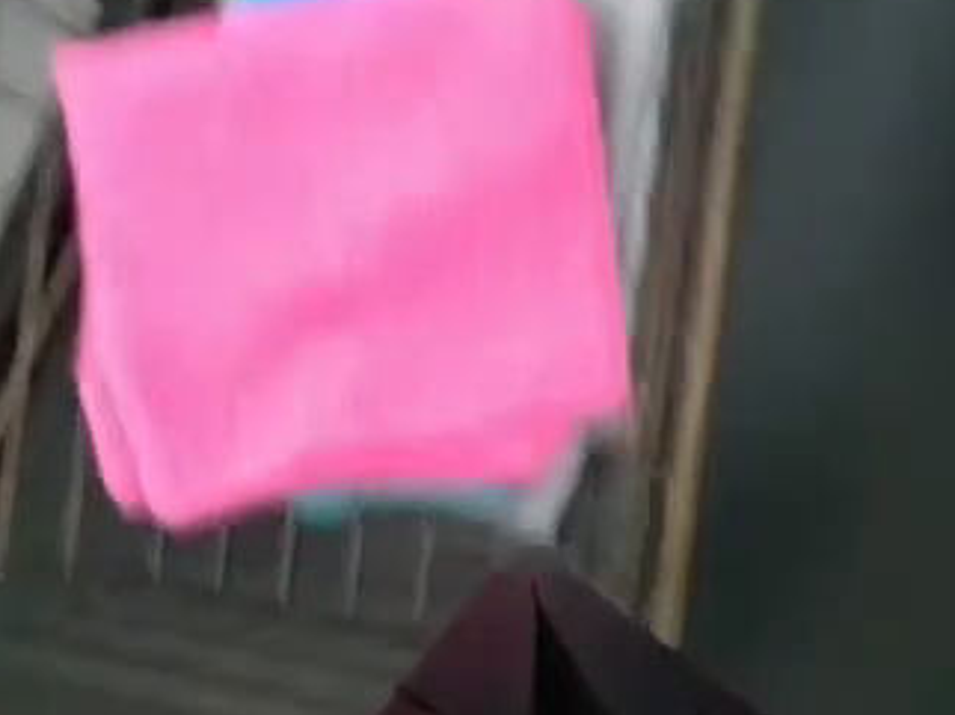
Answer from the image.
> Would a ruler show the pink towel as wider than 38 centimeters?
nope
